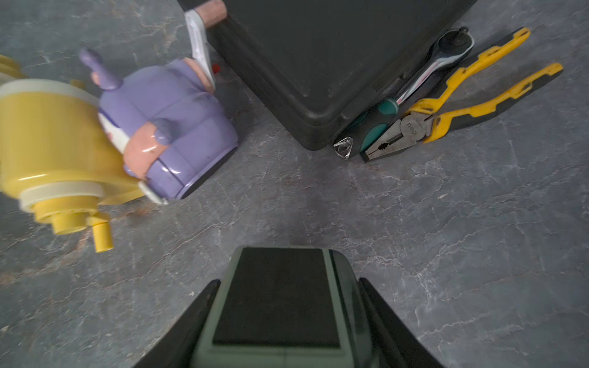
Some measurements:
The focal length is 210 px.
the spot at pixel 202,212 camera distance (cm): 18
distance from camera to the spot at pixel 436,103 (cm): 17
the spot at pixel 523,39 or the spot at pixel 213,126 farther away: spot at pixel 523,39
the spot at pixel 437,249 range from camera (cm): 17
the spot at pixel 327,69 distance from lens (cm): 13
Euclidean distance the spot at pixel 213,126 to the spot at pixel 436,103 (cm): 18
